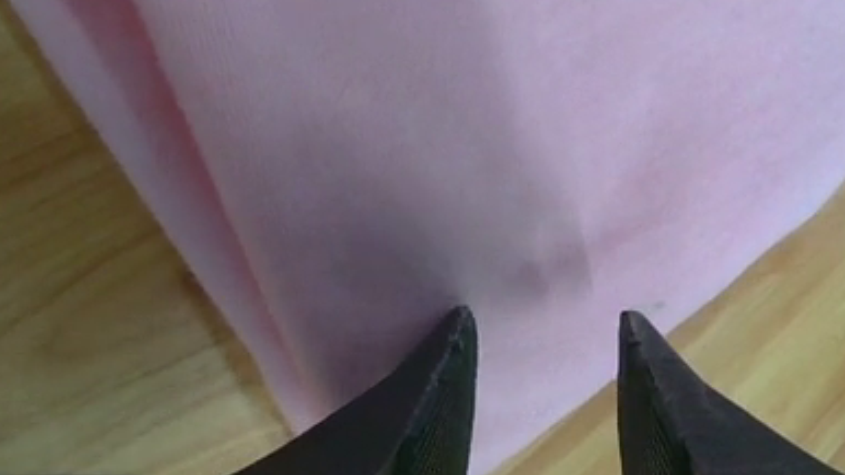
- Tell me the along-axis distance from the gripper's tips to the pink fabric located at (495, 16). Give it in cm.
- 2.5cm
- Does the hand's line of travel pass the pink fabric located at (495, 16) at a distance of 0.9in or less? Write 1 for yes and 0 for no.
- 0
